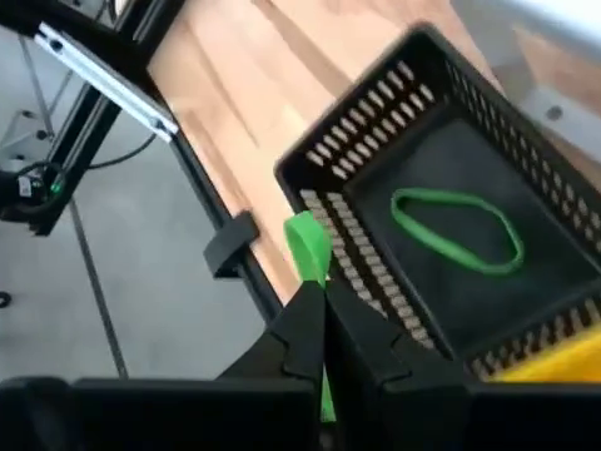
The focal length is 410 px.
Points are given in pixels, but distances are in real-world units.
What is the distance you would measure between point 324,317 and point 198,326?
63.98 inches

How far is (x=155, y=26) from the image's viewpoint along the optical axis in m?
0.431

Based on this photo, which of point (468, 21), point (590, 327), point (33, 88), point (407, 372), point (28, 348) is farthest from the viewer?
point (33, 88)

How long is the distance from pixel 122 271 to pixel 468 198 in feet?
6.647

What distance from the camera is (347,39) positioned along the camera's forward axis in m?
0.293

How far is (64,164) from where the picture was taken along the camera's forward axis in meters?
0.506

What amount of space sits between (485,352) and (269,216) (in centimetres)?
17.5

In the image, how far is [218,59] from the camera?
378 mm

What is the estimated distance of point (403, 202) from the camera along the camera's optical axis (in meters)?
0.251

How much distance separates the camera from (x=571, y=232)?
19.8cm

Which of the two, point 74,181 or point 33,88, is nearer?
point 74,181

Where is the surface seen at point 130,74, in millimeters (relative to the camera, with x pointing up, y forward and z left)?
(165, 437, 186)

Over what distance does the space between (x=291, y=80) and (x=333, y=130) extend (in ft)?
0.349

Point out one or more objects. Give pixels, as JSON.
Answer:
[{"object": "green band", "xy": [308, 246]}]

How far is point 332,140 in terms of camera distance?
0.242 metres

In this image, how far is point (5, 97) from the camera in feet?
10.442

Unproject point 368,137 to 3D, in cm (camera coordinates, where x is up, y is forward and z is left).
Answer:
(5.3, 24.8, -4.1)

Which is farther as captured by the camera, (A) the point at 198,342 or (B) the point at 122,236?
(B) the point at 122,236
